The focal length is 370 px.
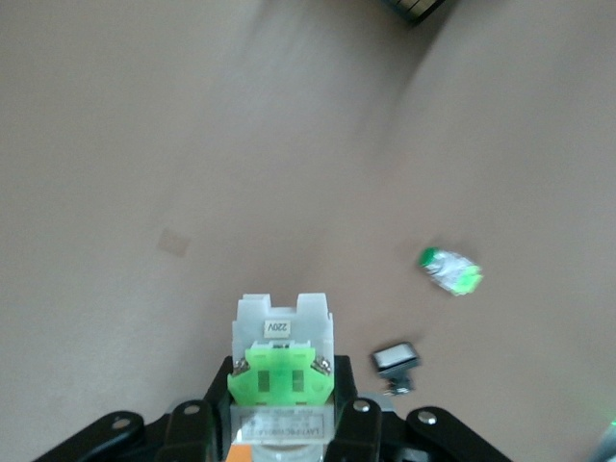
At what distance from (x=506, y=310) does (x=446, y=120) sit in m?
0.246

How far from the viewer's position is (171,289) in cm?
40.0

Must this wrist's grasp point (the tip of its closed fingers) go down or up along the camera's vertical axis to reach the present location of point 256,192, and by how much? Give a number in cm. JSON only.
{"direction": "up", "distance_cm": 10.7}

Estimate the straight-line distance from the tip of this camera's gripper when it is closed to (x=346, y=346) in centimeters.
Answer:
29.1

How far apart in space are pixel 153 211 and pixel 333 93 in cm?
22.2

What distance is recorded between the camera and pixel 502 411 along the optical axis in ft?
1.615

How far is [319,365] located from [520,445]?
20.80 inches

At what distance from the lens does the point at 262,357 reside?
131 millimetres

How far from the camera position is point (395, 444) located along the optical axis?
4.12 inches

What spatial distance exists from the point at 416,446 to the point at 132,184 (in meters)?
0.361

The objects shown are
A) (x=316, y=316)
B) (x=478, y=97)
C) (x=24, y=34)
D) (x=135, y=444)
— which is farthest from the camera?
(x=478, y=97)

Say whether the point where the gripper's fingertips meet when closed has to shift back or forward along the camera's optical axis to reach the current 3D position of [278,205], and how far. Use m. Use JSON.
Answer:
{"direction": "forward", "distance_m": 0.236}

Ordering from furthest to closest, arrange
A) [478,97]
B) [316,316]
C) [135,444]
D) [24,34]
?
[478,97], [24,34], [316,316], [135,444]

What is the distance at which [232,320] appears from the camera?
1.364 feet

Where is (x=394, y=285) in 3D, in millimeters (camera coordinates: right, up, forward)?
(97, -59, 436)

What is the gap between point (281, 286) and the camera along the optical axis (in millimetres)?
417

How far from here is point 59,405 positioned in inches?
16.00

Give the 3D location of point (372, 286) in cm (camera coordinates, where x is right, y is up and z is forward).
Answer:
(7.1, -5.9, 43.2)

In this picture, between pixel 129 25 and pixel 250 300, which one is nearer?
pixel 250 300

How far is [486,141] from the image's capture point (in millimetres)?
419

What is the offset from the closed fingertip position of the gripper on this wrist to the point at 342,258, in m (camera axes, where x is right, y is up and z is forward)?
(0.045, 0.036, 0.257)

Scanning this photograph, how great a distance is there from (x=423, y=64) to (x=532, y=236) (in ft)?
0.793

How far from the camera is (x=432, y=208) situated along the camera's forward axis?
42.5 cm

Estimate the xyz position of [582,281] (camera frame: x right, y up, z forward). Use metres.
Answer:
(0.347, -0.059, 0.472)

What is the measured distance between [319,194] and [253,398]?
293 mm

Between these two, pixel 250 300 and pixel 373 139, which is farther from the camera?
pixel 373 139

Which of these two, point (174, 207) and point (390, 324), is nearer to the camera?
point (174, 207)
